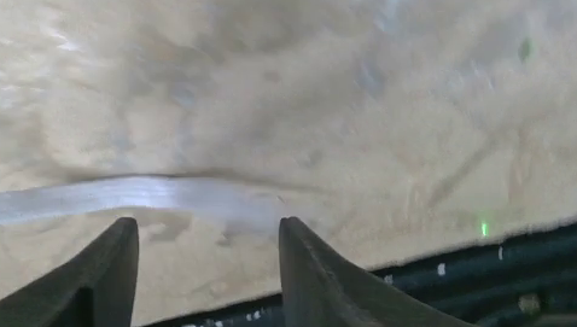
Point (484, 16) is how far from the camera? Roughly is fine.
16 centimetres
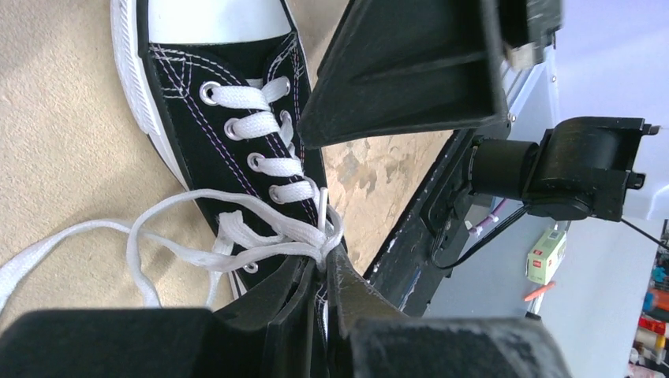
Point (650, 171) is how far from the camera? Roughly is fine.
27 centimetres
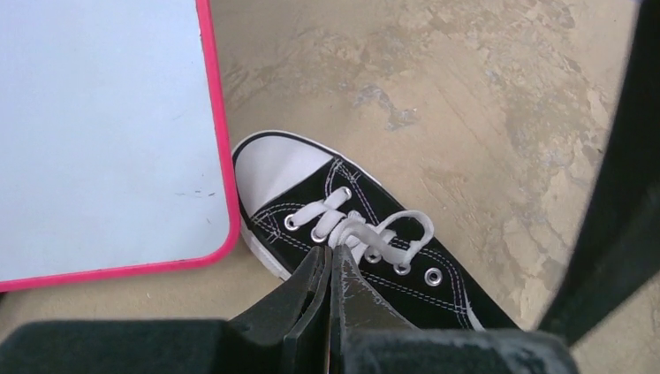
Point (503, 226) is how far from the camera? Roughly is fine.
27 centimetres
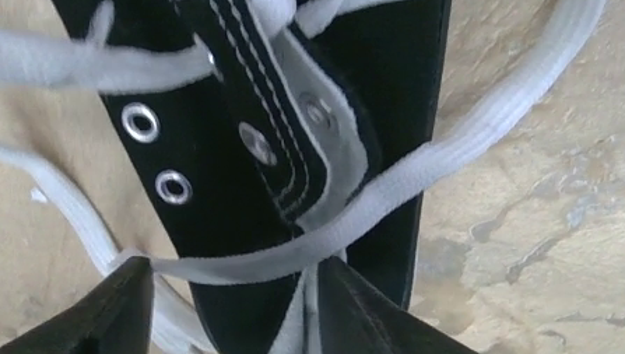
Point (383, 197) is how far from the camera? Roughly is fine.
13 centimetres
